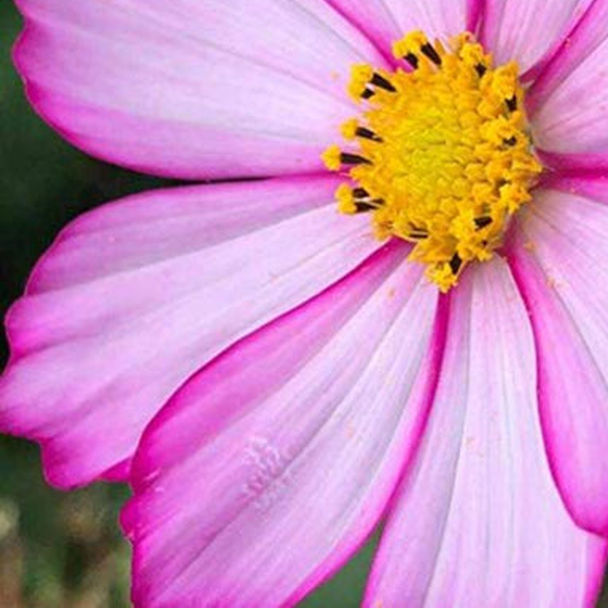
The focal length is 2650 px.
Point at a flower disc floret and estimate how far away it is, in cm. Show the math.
Position in the image: (438, 153)
Endpoints: (425, 35), (448, 287)
Apparent span = sqrt((448 - 425)^2 + (287 - 35)^2) = 253 px
True span: about 2.0 cm
Distance from the camera = focal length * true span / apparent span = 2650 * 2.0 / 253 = 20.9 cm
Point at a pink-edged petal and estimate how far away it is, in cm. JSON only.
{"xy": [179, 34], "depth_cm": 22.5}
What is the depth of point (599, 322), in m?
0.202
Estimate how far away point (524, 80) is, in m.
0.214
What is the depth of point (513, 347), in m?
0.211
